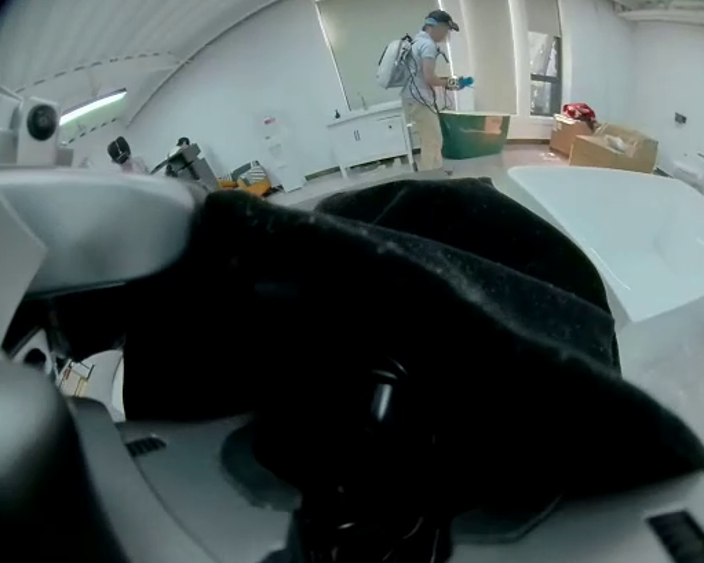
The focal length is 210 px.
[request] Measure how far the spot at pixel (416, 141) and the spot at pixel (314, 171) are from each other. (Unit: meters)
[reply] Approximately 1.62 metres.
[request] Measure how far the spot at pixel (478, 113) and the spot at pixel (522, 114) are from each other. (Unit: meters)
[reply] Approximately 1.14 metres.
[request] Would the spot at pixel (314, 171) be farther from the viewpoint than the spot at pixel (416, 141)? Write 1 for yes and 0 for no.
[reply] 1
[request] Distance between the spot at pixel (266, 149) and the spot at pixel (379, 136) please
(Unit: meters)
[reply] Approximately 1.77 metres.
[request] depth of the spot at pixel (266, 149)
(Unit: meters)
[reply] Approximately 2.90 metres.
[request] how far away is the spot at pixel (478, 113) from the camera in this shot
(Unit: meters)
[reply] Approximately 1.88 metres.
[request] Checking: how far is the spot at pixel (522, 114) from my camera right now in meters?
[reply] Approximately 2.02 metres.
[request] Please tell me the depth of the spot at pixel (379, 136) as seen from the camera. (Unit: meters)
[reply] Approximately 2.40 metres.
